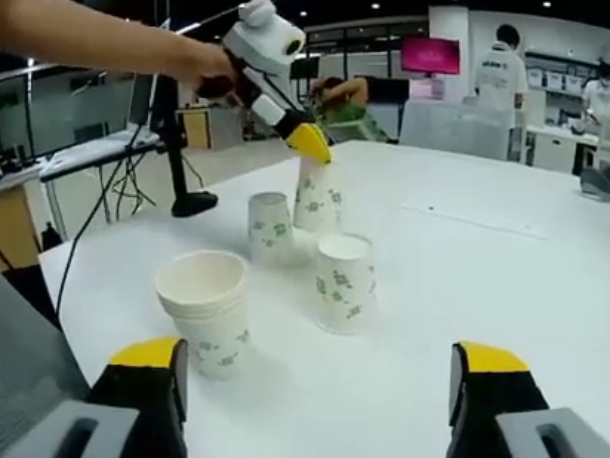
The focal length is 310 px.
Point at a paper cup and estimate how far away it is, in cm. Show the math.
Position in the image: (271, 224)
Endpoints: (270, 193), (270, 264)
Span in pixels = 264 - 193 = 71 px
Physical span ~ 9.7 cm
Distance = focal length * physical span / span in pixels = 310 * 9.7 / 71 = 42.4 cm
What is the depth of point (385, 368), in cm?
24.3
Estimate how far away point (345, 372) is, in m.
0.241
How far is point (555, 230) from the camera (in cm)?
46.7
